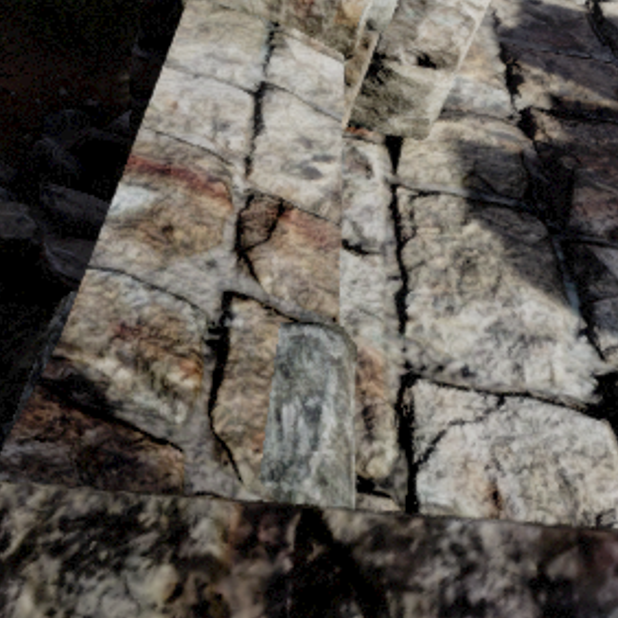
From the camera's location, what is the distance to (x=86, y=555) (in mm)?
574

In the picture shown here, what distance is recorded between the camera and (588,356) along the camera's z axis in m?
3.64

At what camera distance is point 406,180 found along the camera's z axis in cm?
422

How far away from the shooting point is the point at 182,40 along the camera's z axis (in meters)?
2.81

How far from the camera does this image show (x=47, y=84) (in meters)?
7.22

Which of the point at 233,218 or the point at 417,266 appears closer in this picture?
the point at 233,218

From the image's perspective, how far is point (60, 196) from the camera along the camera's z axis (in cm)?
529

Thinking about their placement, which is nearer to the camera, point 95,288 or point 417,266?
point 95,288

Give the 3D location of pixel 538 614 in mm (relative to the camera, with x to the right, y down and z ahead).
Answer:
(150, 210, 546)

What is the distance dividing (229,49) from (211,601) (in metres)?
2.71

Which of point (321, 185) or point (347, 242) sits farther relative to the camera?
point (347, 242)

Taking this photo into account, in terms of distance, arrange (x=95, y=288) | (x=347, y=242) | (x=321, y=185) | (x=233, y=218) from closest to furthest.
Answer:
(x=95, y=288), (x=233, y=218), (x=321, y=185), (x=347, y=242)

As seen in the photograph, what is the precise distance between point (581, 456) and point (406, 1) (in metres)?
2.41

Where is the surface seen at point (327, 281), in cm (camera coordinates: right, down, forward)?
(4, -9, 232)

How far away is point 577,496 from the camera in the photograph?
3091mm

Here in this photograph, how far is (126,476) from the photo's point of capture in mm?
1457

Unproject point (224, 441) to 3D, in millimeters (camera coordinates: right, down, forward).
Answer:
(-222, 325, 1757)

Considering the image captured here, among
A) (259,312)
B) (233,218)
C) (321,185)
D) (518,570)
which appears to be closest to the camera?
(518,570)

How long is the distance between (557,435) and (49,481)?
8.12 feet

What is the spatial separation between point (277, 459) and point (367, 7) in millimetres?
2258

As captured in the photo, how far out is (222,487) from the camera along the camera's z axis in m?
1.64

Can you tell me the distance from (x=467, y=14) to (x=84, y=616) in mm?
3977

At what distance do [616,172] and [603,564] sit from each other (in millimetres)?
4643
